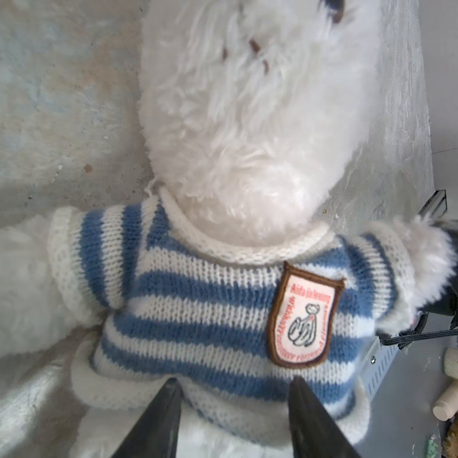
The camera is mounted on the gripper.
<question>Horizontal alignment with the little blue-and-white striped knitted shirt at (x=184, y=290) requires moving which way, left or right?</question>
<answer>Left</answer>
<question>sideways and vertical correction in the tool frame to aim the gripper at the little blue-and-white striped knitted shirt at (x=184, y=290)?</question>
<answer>Left by 16 mm / up by 34 mm</answer>
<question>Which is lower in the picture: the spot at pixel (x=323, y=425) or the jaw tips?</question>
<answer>The spot at pixel (x=323, y=425)</answer>
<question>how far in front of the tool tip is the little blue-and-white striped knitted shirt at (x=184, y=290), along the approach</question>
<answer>12 mm</answer>
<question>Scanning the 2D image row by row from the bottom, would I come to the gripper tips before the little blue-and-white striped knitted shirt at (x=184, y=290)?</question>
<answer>Yes</answer>
